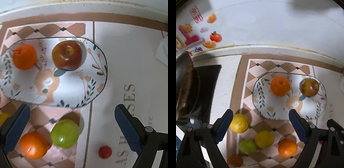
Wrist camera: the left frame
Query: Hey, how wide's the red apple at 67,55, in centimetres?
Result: 5.9
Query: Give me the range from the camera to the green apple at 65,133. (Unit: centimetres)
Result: 19.3
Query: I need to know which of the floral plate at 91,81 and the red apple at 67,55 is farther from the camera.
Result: floral plate
